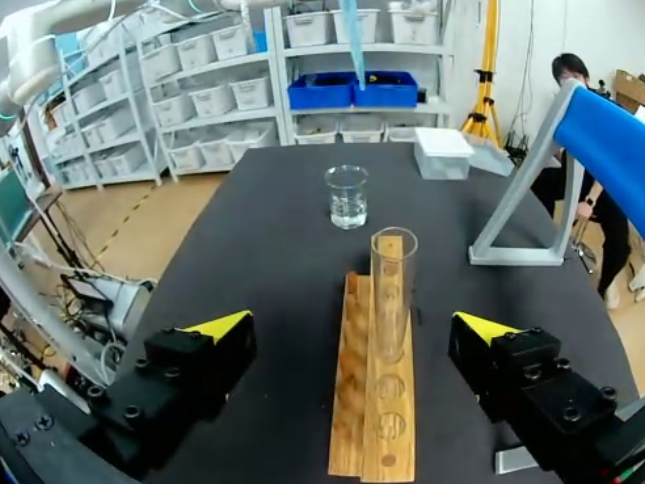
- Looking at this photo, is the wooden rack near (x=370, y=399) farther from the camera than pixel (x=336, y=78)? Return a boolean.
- false
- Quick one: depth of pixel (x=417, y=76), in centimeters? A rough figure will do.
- 187 centimeters
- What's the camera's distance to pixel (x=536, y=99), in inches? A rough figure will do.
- 66 inches
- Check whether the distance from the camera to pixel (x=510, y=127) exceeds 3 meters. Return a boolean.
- false
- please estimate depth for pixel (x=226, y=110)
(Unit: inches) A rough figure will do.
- 74 inches
